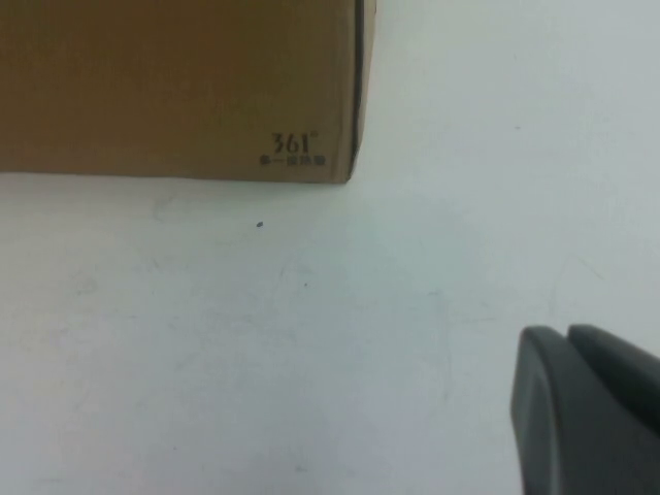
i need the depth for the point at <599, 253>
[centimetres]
30.9 centimetres.
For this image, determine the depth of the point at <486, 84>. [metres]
0.439 metres.
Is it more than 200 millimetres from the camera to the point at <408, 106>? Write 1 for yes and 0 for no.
1
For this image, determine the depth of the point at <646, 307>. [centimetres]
28.1 centimetres.
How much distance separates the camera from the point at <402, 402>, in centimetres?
24.8 centimetres.
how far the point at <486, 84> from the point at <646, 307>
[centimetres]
21.6 centimetres.
